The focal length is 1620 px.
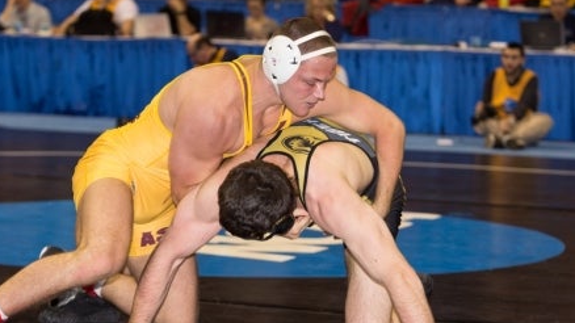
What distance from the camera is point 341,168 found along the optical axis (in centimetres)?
574

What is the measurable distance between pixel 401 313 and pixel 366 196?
96 cm

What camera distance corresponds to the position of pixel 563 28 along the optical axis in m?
14.6

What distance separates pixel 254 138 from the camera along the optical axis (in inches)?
242

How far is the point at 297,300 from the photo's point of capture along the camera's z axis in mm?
7146

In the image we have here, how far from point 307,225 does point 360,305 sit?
696 millimetres

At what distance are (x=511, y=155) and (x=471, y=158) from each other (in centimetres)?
46

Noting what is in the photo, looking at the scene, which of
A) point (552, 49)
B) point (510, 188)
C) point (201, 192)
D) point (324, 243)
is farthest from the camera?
point (552, 49)

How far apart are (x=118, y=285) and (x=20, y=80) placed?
9.90 metres

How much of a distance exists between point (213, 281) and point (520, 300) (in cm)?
144

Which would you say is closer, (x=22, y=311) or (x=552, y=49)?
(x=22, y=311)

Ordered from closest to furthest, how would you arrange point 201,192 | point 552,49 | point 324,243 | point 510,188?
point 201,192, point 324,243, point 510,188, point 552,49

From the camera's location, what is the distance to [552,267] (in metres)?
8.18

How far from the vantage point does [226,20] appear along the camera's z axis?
15355 mm

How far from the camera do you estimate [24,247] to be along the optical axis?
8.46 m

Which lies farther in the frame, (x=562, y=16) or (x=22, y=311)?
(x=562, y=16)

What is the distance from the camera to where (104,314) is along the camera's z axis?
666 cm

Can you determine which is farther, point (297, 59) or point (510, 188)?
point (510, 188)

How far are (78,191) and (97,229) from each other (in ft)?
1.24

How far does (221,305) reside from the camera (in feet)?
23.0

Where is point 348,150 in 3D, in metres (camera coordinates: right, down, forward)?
(0.22, -0.04, 5.93)

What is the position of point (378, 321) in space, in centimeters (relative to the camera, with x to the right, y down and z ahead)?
(35, 61, 614)

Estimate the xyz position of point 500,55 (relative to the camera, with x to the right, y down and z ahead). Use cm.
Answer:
(191, -95, 1447)
